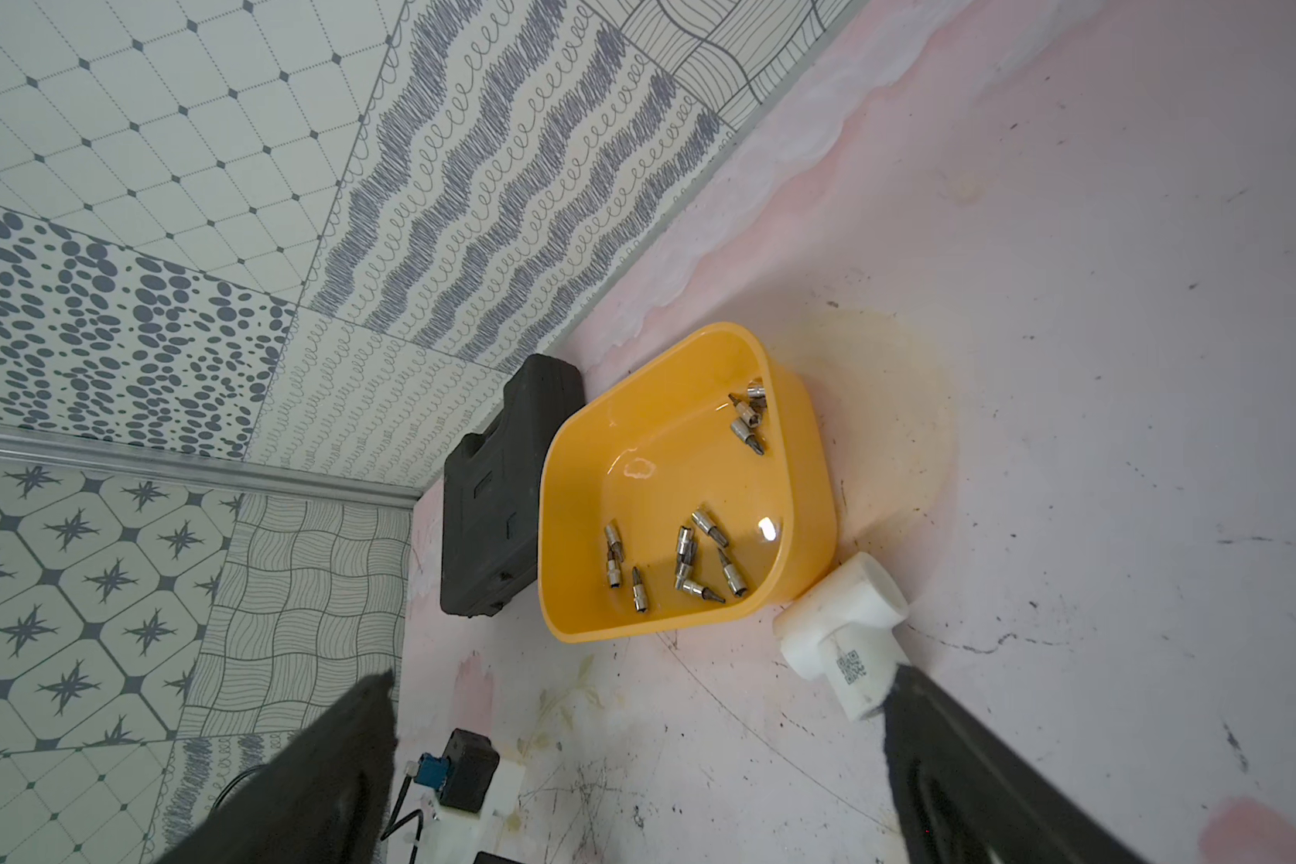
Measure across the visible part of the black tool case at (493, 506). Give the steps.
Physical span ≈ 26.9 cm
Opposite edges: (464, 615), (536, 354)
Span in pixels = √((536 − 464)² + (615 − 354)²) = 271 px
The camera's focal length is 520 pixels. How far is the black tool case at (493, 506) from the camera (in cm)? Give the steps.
Distance = focal length × physical span / span in pixels = 520 × 26.9 / 271 = 51.6 cm
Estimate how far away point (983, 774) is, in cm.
7.0
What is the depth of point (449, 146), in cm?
45.4
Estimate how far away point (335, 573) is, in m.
0.839
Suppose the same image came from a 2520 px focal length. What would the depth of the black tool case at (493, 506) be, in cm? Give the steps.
Distance = focal length × physical span / span in pixels = 2520 × 26.9 / 271 = 250.1 cm
